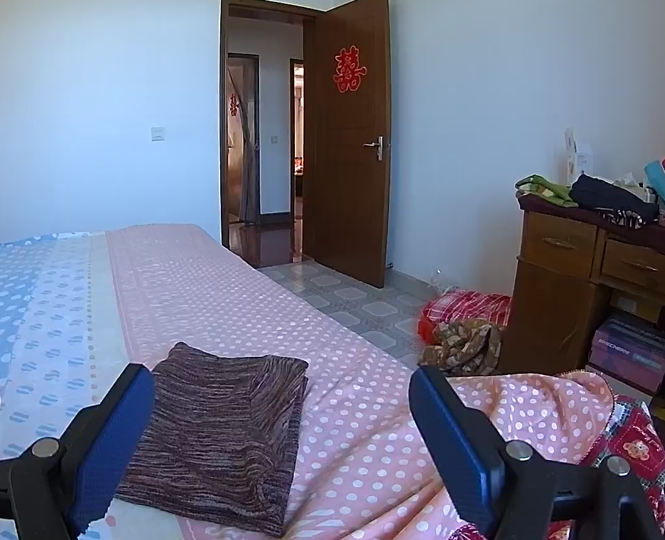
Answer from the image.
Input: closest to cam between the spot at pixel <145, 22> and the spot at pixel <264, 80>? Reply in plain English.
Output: That's the spot at pixel <145, 22>.
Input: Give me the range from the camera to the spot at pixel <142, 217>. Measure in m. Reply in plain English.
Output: Around 2.3m.
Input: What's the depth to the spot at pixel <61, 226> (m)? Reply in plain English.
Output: It's roughly 2.0m from the lens.
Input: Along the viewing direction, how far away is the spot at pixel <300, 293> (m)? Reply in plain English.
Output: Its depth is about 2.5m.
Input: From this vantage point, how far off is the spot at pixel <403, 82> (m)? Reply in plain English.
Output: 2.2m or so.
